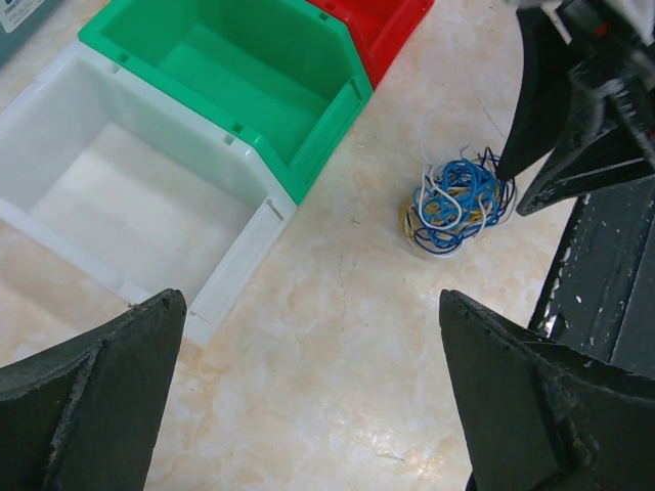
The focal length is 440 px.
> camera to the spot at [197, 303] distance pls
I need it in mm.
281
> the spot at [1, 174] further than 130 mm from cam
yes
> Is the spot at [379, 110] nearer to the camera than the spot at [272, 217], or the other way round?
spot at [272, 217]
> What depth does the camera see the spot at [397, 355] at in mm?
340
